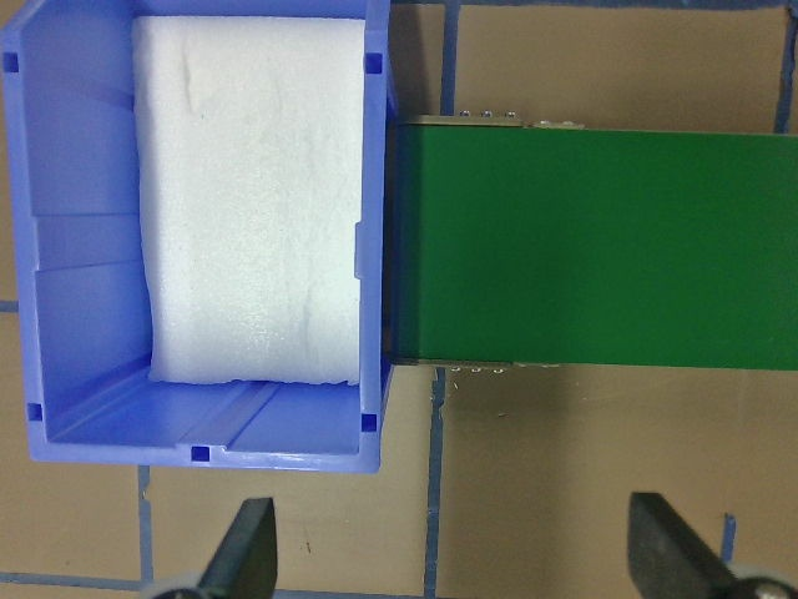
How far off is the foam at column 251, row 100 from the hand's fingertips (inches)? Reply in plain English. I estimate 12.9 in.
